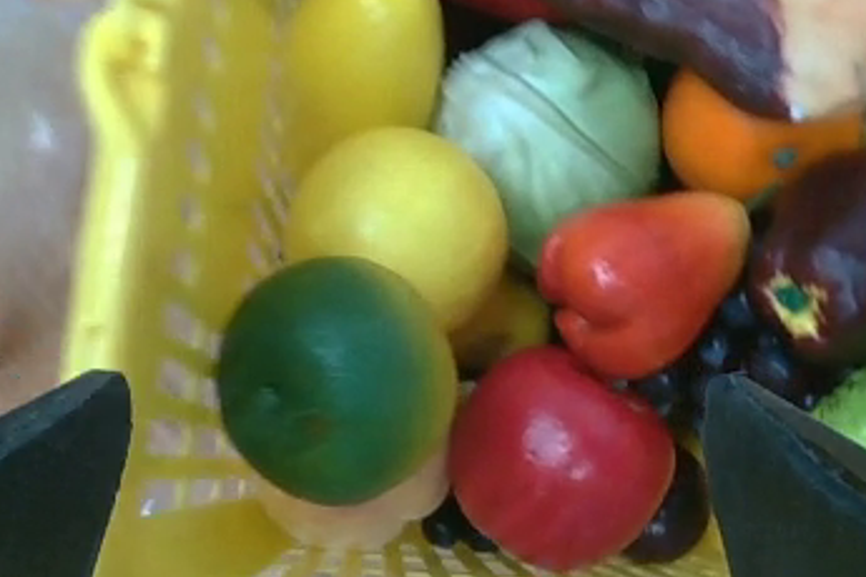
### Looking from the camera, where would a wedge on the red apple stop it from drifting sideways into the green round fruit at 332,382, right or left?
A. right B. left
B

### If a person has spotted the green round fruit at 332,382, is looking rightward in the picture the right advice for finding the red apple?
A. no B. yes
B

